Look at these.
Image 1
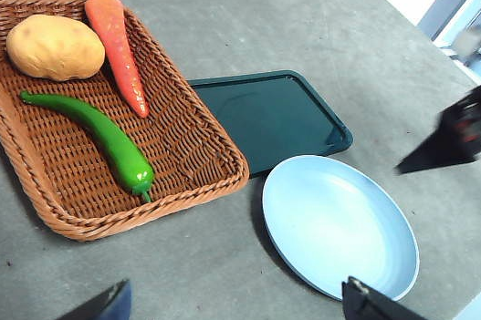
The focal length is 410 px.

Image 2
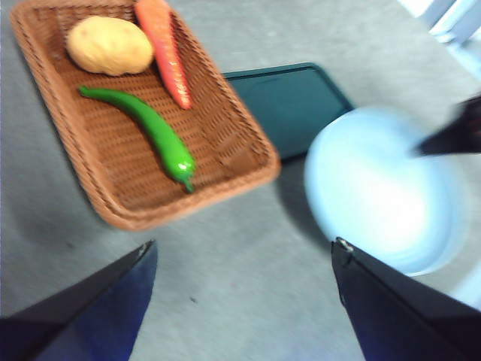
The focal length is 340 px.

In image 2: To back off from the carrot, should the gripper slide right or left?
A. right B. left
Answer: A
